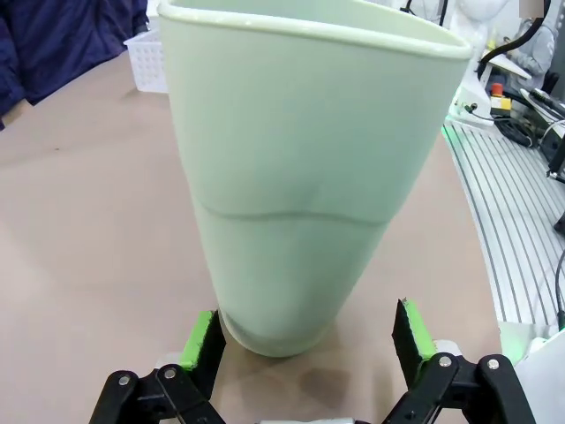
the cup at pixel column 300, row 177 camera depth ... 2.9in
depth gap the spot at pixel column 188, row 211 vs the spot at pixel column 378, row 158 ... 6.2in
the spot at pixel column 99, row 200 to the spot at pixel column 188, row 211 dist ... 3.2in
the spot at pixel column 163, row 212 camera distance ... 8.9in
